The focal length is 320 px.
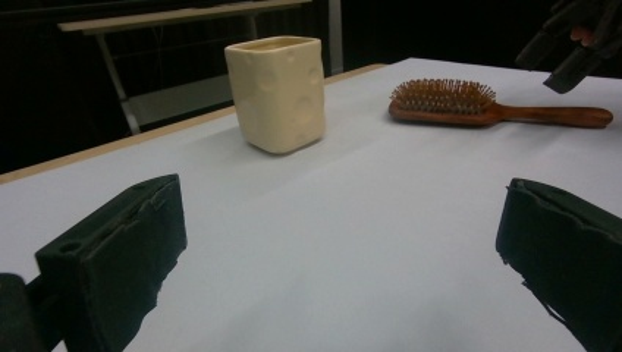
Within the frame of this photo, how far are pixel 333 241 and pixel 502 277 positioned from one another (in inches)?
4.22

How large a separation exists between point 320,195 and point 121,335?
8.75 inches

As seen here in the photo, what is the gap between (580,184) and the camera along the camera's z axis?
266 millimetres

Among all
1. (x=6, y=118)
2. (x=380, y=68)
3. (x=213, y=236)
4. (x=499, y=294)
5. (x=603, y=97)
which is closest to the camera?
(x=499, y=294)

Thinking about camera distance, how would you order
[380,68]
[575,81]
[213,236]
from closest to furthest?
[213,236], [575,81], [380,68]

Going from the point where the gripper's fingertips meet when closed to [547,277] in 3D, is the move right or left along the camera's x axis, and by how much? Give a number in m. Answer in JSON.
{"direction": "right", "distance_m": 0.046}

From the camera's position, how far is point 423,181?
0.944 ft

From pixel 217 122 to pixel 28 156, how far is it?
151.3cm

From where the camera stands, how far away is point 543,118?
0.366m

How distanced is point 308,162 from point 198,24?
1660 mm

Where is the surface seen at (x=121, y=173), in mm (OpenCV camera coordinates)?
(-210, -3, 349)

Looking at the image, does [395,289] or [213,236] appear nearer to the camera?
[395,289]

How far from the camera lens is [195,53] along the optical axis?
1.729 m

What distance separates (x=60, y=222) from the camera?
277mm

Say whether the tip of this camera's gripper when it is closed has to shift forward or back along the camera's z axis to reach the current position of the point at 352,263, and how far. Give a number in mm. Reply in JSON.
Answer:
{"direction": "forward", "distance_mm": 97}

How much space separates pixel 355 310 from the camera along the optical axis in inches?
7.06

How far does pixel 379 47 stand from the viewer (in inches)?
56.94

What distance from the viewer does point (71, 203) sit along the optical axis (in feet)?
0.993

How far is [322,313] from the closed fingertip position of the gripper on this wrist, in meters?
0.096

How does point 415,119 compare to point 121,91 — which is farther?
point 121,91

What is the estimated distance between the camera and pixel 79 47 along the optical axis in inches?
55.17

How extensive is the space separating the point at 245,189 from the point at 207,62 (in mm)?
1702

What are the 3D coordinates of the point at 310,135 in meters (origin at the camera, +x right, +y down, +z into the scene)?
(-0.001, -0.046, 0.360)

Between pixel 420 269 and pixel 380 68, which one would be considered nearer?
pixel 420 269

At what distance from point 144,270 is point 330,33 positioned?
8.708 ft

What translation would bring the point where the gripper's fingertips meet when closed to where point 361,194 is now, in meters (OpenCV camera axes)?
(0.034, 0.008, 0.164)

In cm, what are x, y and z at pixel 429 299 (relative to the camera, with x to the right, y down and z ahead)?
(6.7, 7.1, 18.1)
